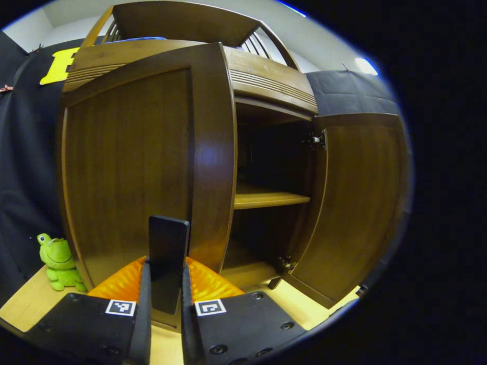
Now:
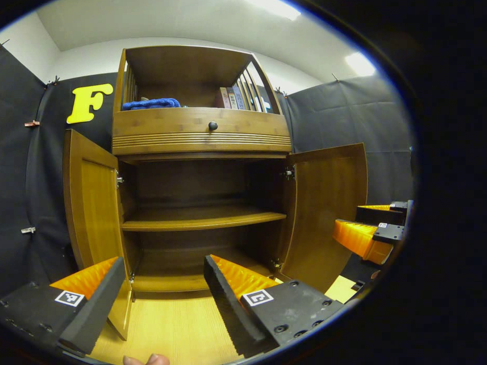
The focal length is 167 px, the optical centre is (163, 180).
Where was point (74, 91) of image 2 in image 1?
[55, 54]
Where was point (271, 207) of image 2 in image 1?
[284, 187]
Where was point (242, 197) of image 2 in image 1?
[242, 174]
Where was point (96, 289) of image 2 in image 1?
on the gripper
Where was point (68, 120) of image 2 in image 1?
[42, 81]
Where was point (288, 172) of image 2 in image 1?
[314, 139]
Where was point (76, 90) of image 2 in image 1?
[56, 53]
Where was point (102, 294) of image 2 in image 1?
on the gripper
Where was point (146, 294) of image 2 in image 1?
hidden
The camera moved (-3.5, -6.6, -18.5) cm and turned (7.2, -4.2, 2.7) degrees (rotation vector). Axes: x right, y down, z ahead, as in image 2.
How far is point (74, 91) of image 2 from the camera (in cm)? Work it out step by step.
Same point in image 1: (55, 54)
Lens distortion: too large to triangulate
Depth ≈ 88.1 cm
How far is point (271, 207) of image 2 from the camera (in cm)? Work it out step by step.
Same point in image 1: (284, 187)
Lens distortion: too large to triangulate
Depth ≈ 54.9 cm
